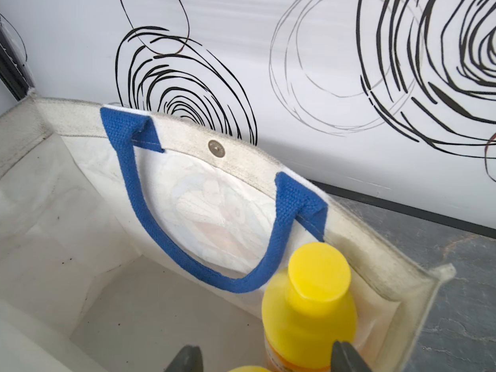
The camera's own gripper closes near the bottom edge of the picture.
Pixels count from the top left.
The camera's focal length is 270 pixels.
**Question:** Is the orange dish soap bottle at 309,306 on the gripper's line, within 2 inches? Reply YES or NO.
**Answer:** YES

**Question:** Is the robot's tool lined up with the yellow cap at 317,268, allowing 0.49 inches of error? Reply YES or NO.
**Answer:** NO

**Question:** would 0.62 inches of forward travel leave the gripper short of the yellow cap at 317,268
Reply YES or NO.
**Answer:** YES

